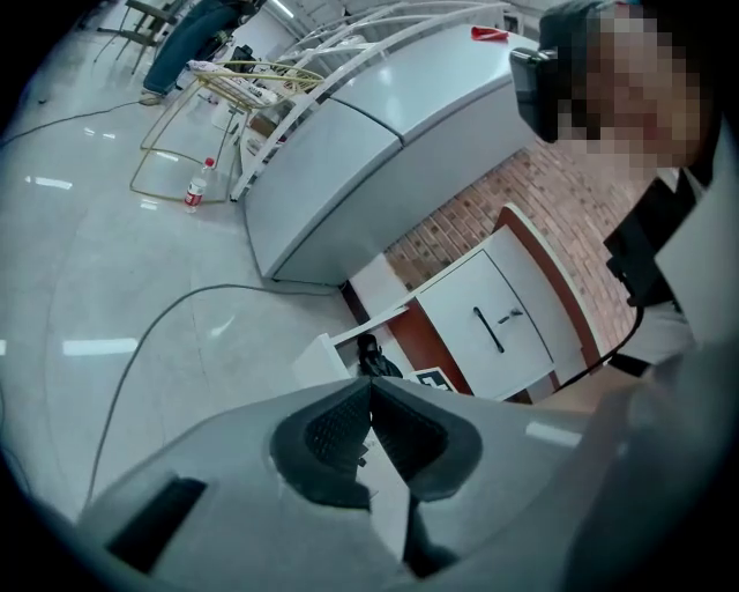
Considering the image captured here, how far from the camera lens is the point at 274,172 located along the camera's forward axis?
0.582 metres

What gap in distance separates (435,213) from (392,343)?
0.780 m

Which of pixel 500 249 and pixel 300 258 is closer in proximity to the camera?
pixel 500 249

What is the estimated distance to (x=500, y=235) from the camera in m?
0.319

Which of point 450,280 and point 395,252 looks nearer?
point 450,280

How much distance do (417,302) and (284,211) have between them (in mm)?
522

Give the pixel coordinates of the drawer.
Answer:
[335,345]

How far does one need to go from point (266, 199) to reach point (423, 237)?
79.1 centimetres

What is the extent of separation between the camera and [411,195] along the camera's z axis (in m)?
0.629

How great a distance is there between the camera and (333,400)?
0.068 metres

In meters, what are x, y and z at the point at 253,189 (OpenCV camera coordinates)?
(-0.550, -0.485, 0.656)

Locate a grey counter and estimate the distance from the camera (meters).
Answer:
(346, 150), 0.422 meters

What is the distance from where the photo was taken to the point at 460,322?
0.352 metres

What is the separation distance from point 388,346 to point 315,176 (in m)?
0.556

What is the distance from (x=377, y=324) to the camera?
1.147ft

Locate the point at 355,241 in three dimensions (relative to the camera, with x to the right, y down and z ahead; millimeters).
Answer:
(-65, -218, 724)

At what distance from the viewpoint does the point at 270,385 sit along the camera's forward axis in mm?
435

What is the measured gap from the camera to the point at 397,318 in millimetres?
470

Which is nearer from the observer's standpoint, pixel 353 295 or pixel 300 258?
pixel 300 258
